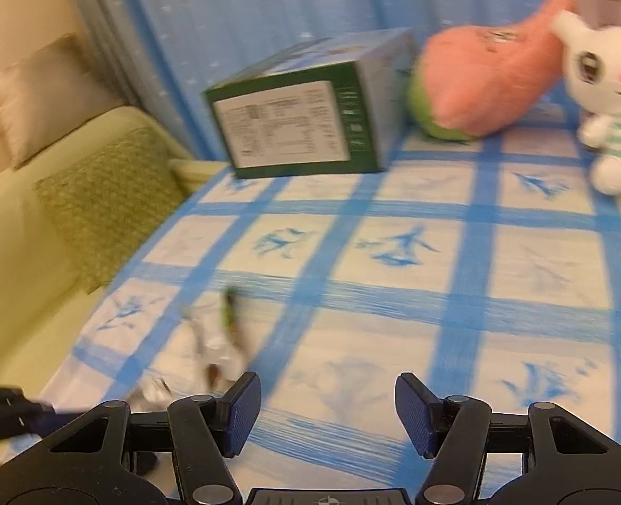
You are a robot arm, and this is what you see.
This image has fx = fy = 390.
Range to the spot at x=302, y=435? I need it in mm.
~211 mm
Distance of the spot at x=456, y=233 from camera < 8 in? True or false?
false
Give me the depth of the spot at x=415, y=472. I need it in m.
~0.174 m
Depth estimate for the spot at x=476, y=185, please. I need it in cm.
~34.9 cm
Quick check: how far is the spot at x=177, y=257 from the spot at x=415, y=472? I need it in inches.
~12.4 in
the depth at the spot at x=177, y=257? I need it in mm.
~399 mm
